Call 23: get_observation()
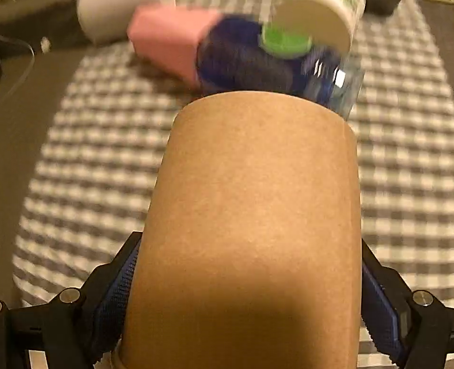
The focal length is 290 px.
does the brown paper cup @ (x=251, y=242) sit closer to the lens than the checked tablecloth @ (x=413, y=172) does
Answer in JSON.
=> {"estimate": true}
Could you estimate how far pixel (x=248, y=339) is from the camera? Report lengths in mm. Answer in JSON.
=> {"estimate_mm": 65}
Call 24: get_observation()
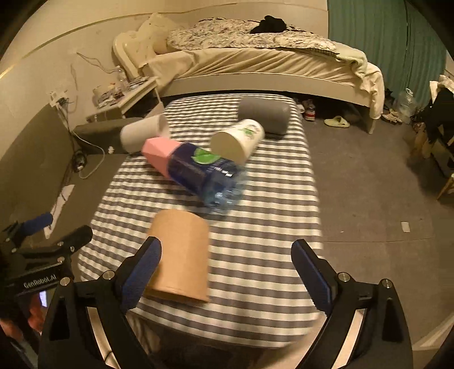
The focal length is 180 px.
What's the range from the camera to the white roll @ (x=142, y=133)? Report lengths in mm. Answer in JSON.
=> {"estimate_mm": 314}
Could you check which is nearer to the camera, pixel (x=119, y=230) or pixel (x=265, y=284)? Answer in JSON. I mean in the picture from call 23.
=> {"estimate": "pixel (x=265, y=284)"}
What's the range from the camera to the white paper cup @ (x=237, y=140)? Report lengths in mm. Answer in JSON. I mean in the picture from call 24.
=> {"estimate_mm": 243}
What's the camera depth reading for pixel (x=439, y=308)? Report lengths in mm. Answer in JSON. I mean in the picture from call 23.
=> {"estimate_mm": 64}
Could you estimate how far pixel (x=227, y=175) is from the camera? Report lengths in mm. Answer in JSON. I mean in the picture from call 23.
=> {"estimate_mm": 80}
